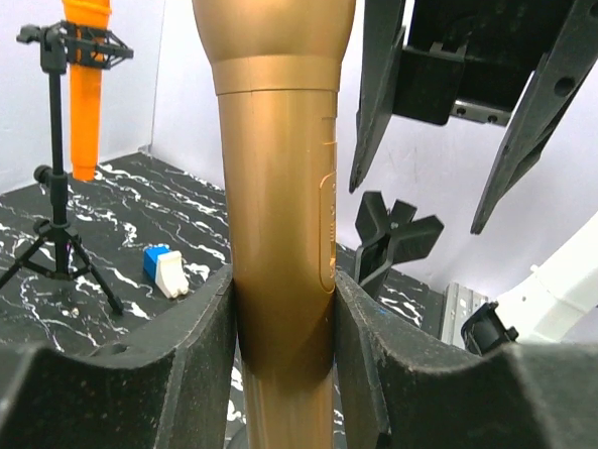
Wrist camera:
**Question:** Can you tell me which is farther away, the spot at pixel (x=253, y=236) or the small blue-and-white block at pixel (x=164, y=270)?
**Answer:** The small blue-and-white block at pixel (x=164, y=270).

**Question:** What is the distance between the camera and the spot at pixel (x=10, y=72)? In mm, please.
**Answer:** Around 584 millimetres.

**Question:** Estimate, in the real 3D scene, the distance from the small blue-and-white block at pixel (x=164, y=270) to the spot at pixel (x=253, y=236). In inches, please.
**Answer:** Somewhere around 18.5 inches.

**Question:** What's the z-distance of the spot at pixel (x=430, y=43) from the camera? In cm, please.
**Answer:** Estimated at 24.2 centimetres.

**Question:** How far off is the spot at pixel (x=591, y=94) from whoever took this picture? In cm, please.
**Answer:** The camera is 58.5 centimetres from the spot at pixel (x=591, y=94).

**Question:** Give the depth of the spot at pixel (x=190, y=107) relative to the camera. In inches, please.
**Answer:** It's about 34.0 inches away.

